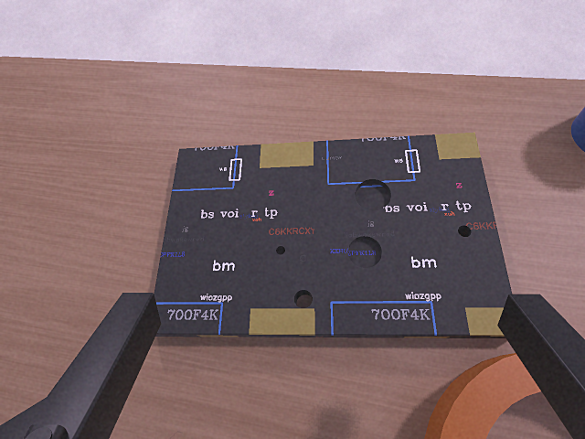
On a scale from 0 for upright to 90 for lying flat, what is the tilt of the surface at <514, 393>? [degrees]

90

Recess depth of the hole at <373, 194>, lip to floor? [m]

0.005

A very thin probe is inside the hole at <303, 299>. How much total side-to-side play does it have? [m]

0.009

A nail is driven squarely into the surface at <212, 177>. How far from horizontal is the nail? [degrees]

90

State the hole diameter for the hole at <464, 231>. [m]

0.006

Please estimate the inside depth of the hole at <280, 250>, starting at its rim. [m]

0.005

